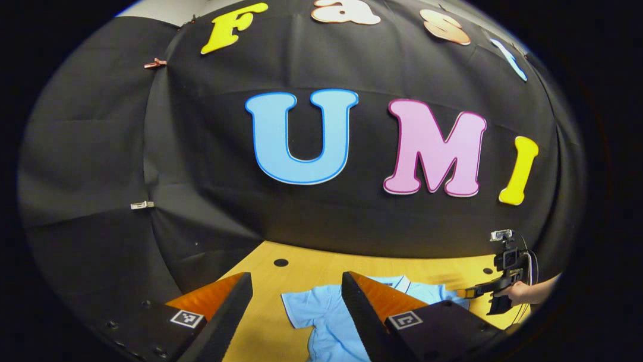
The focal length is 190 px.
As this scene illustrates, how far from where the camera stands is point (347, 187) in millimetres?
580

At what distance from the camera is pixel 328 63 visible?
0.48m

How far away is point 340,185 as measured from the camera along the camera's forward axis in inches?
22.84

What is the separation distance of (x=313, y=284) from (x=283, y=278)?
10.1cm

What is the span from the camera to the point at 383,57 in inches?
17.52

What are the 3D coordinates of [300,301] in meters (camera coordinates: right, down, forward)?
(-0.046, 0.369, 0.415)

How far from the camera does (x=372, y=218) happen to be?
23.97 inches

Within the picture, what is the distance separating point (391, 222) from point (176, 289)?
1.01 metres

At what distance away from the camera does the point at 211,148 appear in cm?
61.5

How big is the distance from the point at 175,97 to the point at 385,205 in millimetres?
991

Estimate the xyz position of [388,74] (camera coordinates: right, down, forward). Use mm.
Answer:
(209, -358, 459)

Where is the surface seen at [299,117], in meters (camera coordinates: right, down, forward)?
(-0.062, -0.213, 0.534)

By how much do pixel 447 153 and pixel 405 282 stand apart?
1.551 ft

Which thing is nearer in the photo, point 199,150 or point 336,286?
point 336,286

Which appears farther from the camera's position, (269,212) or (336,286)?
(269,212)

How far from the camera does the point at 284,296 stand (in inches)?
17.10

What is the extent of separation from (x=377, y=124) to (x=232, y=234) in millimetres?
722

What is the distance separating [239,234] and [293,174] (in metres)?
0.41

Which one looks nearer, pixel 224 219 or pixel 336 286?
pixel 336 286

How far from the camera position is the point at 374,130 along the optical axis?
0.52 m

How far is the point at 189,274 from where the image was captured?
0.61 m
